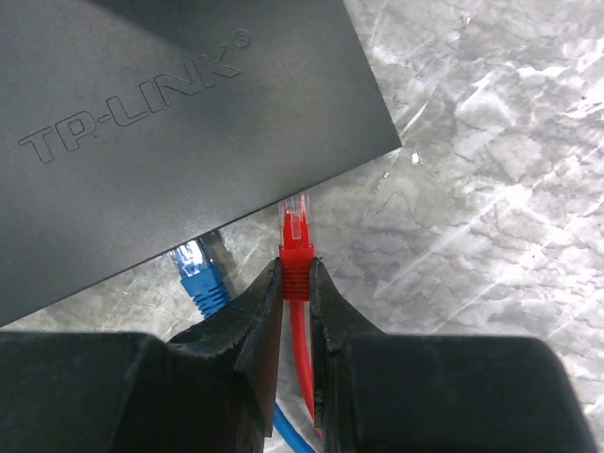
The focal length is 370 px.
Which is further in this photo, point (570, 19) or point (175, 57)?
point (570, 19)

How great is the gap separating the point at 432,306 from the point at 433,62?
0.331 ft

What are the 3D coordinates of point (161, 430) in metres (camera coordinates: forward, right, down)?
(0.040, -0.016, 0.022)

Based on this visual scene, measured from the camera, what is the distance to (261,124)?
12.6 cm

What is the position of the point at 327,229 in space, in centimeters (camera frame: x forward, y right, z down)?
(15.4, 0.8, 0.2)

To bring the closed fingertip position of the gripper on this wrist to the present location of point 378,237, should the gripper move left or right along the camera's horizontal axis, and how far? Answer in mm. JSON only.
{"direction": "right", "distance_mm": 35}

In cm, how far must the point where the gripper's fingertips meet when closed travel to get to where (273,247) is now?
1.4

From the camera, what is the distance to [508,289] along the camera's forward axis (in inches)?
6.29

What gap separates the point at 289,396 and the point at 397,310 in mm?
61

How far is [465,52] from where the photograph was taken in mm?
148

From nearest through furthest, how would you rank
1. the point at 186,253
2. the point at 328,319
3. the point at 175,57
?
the point at 328,319, the point at 175,57, the point at 186,253

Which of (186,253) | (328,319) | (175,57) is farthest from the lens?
(186,253)

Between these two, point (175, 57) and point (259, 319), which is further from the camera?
point (175, 57)

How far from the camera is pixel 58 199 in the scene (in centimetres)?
12.5

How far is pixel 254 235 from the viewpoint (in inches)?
6.06

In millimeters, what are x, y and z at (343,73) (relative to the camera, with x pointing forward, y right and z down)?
(125, 12, -51)

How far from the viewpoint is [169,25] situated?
120 millimetres

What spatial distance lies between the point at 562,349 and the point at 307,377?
0.114m

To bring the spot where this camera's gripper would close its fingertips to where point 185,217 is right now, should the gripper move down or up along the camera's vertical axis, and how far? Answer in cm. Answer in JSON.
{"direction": "up", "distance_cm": 2.1}

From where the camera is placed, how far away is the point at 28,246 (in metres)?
0.127

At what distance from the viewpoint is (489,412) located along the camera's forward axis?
3.0 cm

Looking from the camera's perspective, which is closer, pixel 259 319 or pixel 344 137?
pixel 259 319

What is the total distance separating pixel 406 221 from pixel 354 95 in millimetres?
57

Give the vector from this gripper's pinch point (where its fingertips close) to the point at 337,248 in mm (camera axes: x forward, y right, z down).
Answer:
(6, 17, -8)

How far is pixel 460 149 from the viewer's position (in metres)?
0.152

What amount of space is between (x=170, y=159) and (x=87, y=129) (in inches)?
1.14
